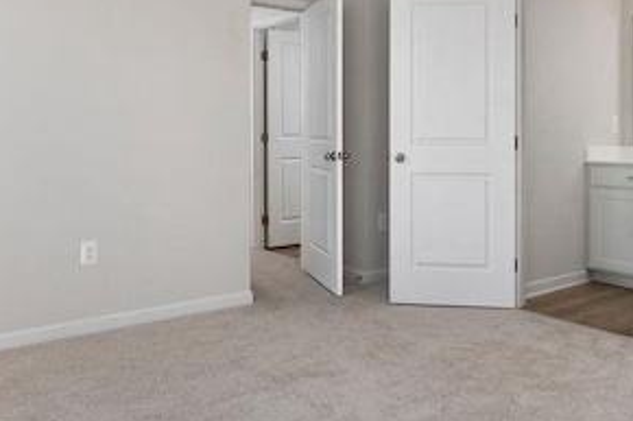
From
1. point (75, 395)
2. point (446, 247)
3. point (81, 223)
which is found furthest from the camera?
point (446, 247)

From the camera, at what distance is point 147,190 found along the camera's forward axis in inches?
141

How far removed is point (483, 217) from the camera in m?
4.21

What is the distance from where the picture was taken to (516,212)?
4.19 metres

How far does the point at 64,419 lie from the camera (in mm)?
2455

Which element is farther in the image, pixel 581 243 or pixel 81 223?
pixel 581 243

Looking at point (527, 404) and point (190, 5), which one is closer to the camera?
point (527, 404)

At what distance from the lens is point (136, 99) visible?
3.48 meters

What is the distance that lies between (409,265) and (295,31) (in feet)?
9.32

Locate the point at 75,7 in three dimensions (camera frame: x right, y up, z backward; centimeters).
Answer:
(-132, 110, -318)

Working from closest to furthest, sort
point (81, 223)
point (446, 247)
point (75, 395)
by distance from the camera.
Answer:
point (75, 395) → point (81, 223) → point (446, 247)

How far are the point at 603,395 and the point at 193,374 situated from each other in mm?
1763

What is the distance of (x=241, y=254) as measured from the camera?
4.03 m

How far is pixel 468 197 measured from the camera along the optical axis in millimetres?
4212

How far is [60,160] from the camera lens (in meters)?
3.24

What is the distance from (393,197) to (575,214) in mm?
1464

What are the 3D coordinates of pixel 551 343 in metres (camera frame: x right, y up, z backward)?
(1.21, -0.67, -3.55)

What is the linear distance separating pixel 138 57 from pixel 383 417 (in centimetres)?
228

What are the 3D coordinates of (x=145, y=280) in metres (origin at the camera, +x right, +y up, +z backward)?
(-1.01, -0.40, -3.64)

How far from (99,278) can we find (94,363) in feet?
1.87

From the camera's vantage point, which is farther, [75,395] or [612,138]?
[612,138]

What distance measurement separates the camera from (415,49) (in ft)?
13.5

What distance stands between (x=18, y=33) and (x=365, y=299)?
8.91 feet
